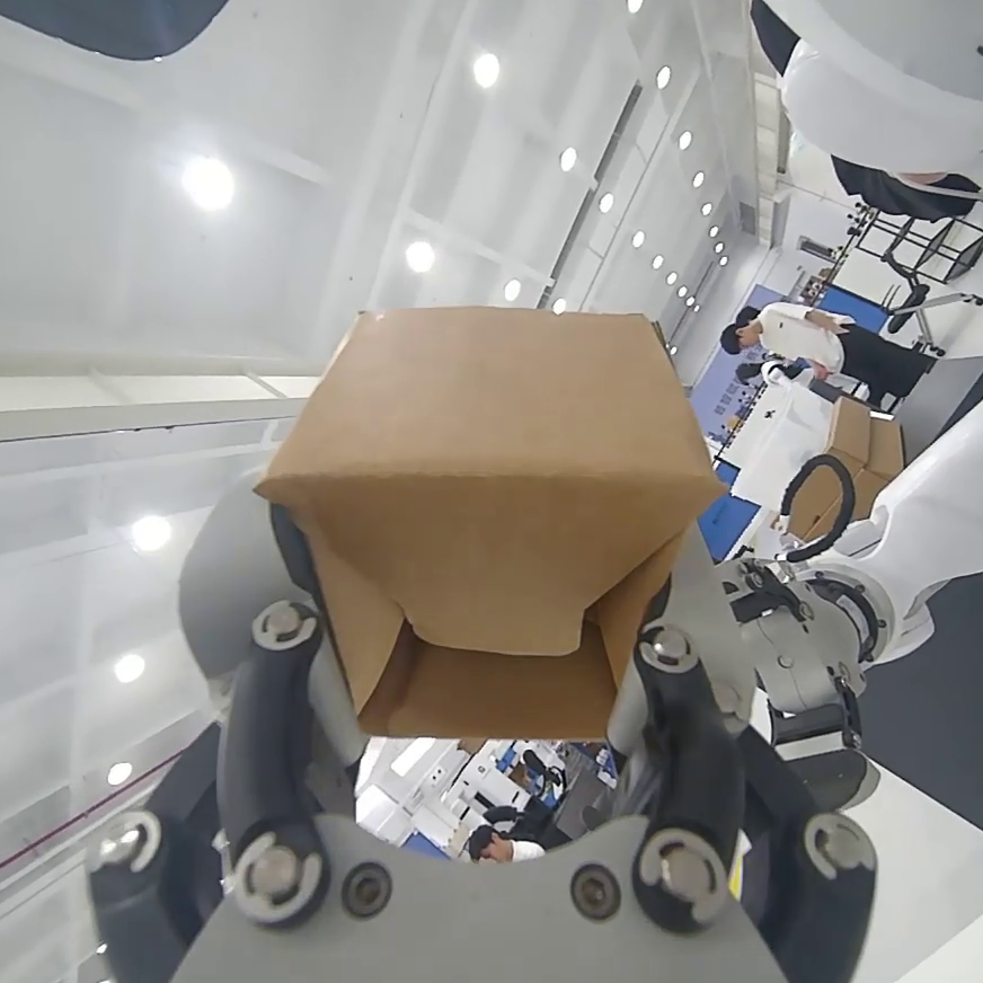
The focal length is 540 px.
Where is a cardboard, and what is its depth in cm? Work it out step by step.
Position in the image: (492, 483)
Opposite edges: (298, 523), (693, 523)
Size in pixels = 693 - 298 = 395 px
Physical size ~ 7.3 cm
Distance = focal length * physical size / size in pixels = 540 * 7.3 / 395 = 10.0 cm
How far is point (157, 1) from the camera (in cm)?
20.4
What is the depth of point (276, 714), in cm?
7.5
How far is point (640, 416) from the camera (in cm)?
10.0
